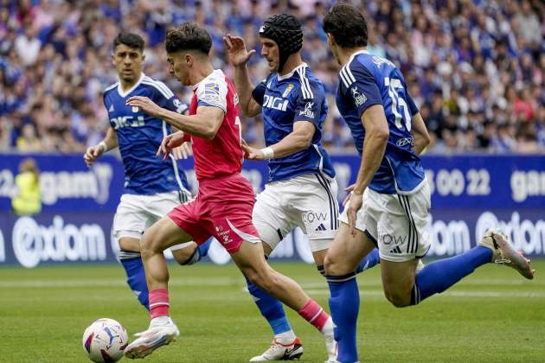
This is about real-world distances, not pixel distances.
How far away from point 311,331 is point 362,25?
275 inches

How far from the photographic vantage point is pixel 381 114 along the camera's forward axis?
51.8 ft

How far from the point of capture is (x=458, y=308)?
2687 centimetres

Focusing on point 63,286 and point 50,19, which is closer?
point 63,286

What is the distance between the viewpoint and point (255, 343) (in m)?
20.6

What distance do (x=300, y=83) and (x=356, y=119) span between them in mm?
2899

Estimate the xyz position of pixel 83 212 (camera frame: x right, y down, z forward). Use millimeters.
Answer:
(-3554, 577, 41156)

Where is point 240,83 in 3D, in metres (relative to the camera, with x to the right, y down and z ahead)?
(-0.31, -0.95, 21.17)

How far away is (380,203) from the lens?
1681cm

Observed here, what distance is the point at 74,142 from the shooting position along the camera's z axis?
46.0 metres

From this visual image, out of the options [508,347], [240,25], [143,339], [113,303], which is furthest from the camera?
[240,25]

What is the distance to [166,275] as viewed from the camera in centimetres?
1769

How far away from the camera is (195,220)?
17.7 m

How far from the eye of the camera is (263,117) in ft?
66.5

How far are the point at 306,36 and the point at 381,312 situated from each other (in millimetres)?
29817

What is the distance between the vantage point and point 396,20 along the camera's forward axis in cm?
5756

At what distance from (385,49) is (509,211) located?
13.7 metres

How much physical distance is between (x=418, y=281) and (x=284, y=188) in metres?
2.72

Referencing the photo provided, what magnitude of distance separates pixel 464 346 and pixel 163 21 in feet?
112

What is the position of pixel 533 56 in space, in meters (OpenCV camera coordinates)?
(7.13, -3.42, 59.87)

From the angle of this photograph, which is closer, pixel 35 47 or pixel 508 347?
pixel 508 347

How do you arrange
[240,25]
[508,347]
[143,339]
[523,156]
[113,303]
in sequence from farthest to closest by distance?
[240,25] → [523,156] → [113,303] → [508,347] → [143,339]

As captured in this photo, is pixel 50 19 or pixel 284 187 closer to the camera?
pixel 284 187
